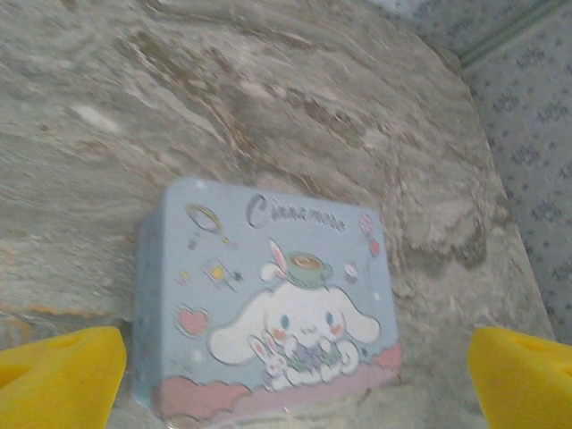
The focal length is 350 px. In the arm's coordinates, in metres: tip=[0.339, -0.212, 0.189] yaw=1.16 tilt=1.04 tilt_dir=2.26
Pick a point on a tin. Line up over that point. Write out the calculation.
Tin: at (268, 304)
Where the gripper would land: (163, 355)
Gap right in the picture: about 0.057 m
Gap up in the picture: about 0.029 m
Picture right, in the arm's axes = (cos(yaw), sin(yaw)) = (cos(1.16), sin(1.16)) = (0.399, 0.917)
Picture up, in the arm's axes = (-sin(yaw), cos(yaw)) = (-0.917, 0.399)
Move = gap right * picture right + gap up * picture up = 0.057 * (0.399, 0.917) + 0.029 * (-0.917, 0.399) = (-0.004, 0.064) m
Goal = tip + move = (0.339, -0.212) + (-0.004, 0.064) = (0.335, -0.148) m
Distance to move = sqrt((-0.004)^2 + 0.064^2) = 0.064 m
Lined up to begin with (within 0.02 m)? 0.064 >= 0.02, so no
